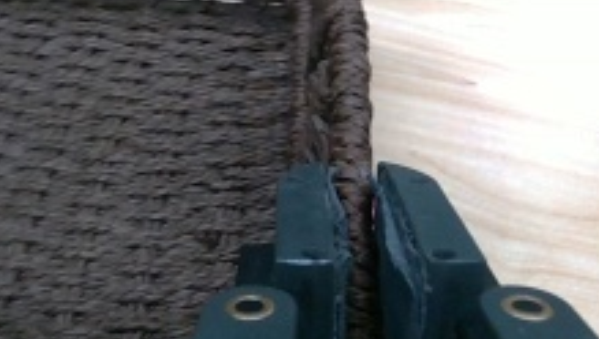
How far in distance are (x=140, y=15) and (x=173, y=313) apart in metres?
0.165

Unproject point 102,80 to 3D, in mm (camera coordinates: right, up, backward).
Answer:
(-90, 41, -273)

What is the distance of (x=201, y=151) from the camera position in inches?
9.87

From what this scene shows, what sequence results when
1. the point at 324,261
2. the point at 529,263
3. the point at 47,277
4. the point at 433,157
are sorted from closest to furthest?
the point at 324,261
the point at 47,277
the point at 529,263
the point at 433,157

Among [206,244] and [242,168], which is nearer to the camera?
[206,244]

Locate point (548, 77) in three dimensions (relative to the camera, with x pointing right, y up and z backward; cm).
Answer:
(13.2, 4.8, -31.4)

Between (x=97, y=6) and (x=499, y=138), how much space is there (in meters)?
0.212

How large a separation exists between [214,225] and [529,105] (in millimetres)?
174

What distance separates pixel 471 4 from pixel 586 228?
6.06 inches

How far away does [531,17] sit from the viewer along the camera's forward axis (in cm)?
34.4

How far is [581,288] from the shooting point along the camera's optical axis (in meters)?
0.239

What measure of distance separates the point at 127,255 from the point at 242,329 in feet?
0.532

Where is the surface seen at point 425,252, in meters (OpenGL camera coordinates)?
(0.017, -0.011, -0.079)

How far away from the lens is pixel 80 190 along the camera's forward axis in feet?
0.775

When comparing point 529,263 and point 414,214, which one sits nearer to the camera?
point 414,214

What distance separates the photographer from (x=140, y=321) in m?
0.203

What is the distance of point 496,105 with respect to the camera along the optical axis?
0.982 ft

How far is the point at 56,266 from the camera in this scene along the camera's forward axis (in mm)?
215

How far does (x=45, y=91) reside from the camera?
0.874 feet

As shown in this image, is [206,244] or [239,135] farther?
[239,135]

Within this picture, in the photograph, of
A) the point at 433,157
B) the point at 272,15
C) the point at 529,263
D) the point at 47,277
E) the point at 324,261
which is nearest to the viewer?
the point at 324,261

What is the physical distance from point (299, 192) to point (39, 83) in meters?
0.207

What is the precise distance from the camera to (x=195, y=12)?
30.5 centimetres
